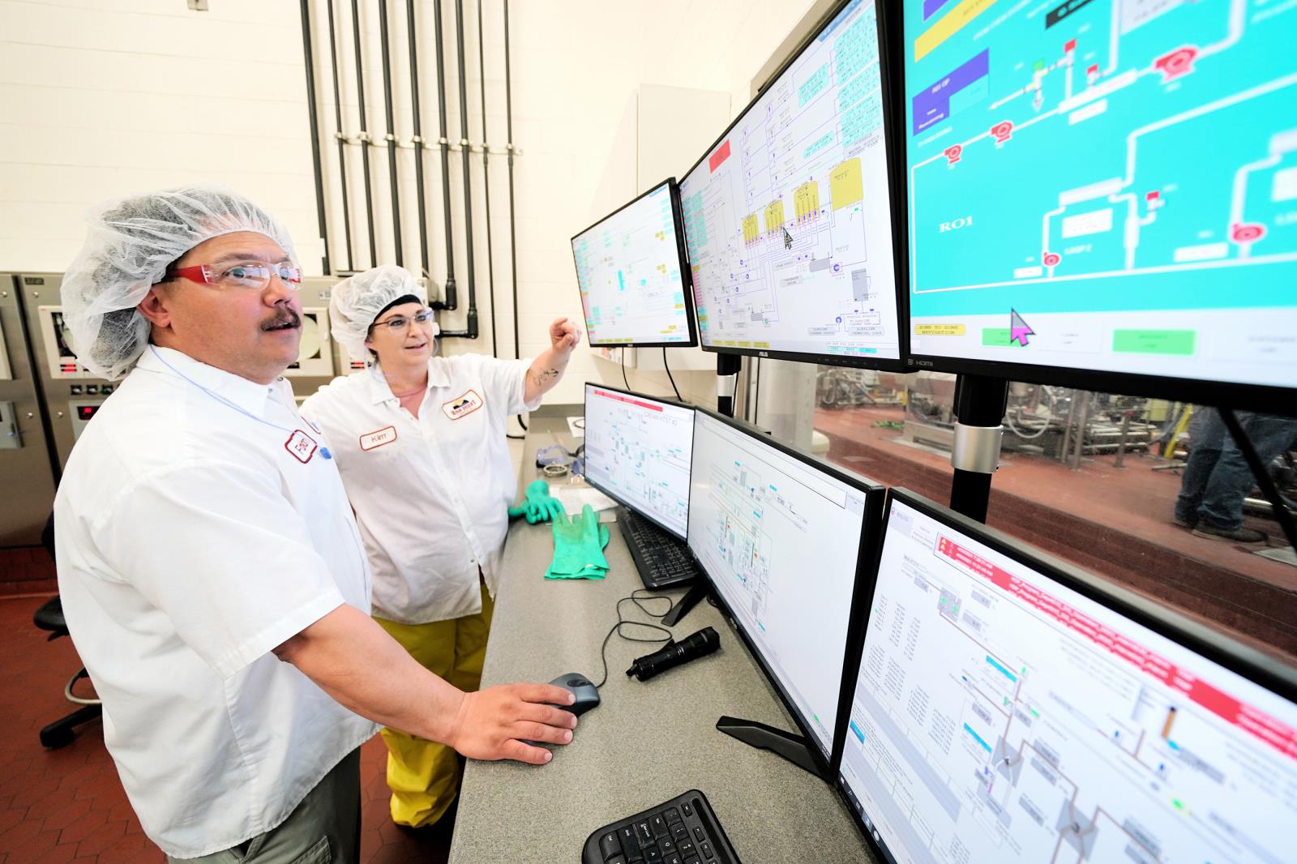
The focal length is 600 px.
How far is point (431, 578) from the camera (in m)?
1.213
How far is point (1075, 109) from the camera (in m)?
0.425
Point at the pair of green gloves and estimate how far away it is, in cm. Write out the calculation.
Location: (567, 535)
Opposite edges: (527, 487), (603, 576)
Size in the image = √((603 − 527)² + (576 − 487)²) = 117 px
Actual size ≈ 23.3 cm
Depth = focal length × actual size / size in the image = 600 × 23.3 / 117 = 119.5 cm
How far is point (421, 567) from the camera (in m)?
1.197
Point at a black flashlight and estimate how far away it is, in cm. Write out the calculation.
Location: (676, 654)
Opposite edges: (627, 673), (717, 636)
Size in the image = √((717 − 627)² + (673 − 636)²) = 97 px
Actual size ≈ 13.5 cm
Depth = focal length × actual size / size in the image = 600 × 13.5 / 97 = 83.5 cm
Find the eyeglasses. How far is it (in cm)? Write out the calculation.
Location: (240, 274)
Opposite edges: (166, 274), (301, 275)
Size in the image = √((301 − 166)² + (275 − 274)²) = 135 px
Actual size ≈ 17.5 cm
Depth = focal length × actual size / size in the image = 600 × 17.5 / 135 = 77.8 cm
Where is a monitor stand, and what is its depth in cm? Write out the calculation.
Location: (772, 741)
Opposite edges: (720, 719), (823, 775)
Size in the image = √((823 − 720)² + (775 − 719)²) = 117 px
Actual size ≈ 13.3 cm
Depth = focal length × actual size / size in the image = 600 × 13.3 / 117 = 68.2 cm
